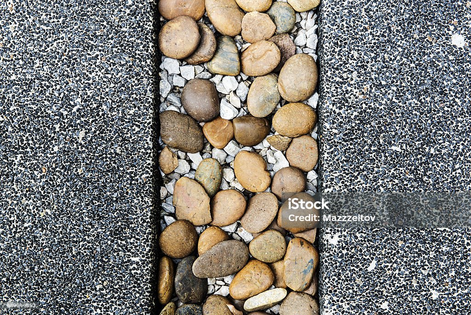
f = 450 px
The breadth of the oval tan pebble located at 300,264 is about 4.0 cm.
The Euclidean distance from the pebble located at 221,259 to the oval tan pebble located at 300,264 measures 9.7 cm.
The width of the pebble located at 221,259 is 4.1 cm.
